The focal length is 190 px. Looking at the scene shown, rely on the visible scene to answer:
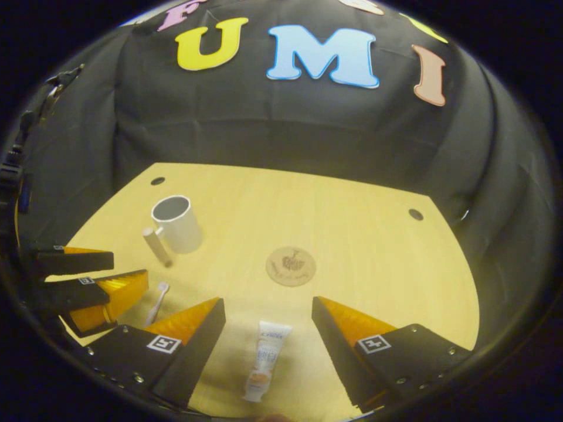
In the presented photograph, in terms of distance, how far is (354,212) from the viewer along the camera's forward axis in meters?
0.490

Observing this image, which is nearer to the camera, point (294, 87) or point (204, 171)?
point (294, 87)

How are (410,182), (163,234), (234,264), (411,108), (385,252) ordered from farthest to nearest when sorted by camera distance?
(410,182) → (411,108) → (385,252) → (234,264) → (163,234)

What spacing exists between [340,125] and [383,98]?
0.633 feet

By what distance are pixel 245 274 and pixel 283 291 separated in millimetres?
76

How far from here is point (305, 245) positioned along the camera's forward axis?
38.5cm

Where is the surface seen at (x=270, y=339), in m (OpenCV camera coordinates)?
(-0.014, 0.214, 0.217)

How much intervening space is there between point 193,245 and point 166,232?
71 millimetres

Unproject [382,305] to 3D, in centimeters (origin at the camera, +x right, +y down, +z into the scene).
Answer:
(18.5, 19.1, 26.5)

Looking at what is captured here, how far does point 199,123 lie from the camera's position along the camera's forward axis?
2.099ft

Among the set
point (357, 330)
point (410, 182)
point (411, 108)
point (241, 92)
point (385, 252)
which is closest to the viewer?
point (357, 330)

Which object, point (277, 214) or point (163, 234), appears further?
point (277, 214)

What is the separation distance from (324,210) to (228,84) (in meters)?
0.607

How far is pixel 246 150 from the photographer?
69.7 cm

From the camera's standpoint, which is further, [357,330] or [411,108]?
[411,108]

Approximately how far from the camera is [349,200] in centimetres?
53.9

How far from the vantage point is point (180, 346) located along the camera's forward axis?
59 millimetres

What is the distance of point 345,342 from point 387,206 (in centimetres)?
55.2

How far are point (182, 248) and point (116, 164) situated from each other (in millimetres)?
926

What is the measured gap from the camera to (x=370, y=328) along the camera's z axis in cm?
8.3

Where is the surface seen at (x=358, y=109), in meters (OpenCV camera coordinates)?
(0.252, -0.371, 0.493)

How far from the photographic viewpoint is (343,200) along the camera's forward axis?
538mm

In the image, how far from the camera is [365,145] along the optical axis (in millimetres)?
570
